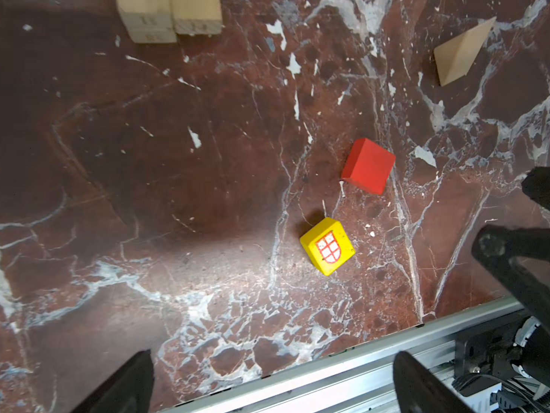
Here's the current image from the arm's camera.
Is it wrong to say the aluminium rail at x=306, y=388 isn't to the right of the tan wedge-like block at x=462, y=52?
No
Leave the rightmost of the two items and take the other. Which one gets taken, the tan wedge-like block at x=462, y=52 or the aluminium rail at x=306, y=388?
The aluminium rail
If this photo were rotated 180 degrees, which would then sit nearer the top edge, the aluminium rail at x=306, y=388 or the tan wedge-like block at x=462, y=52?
The aluminium rail
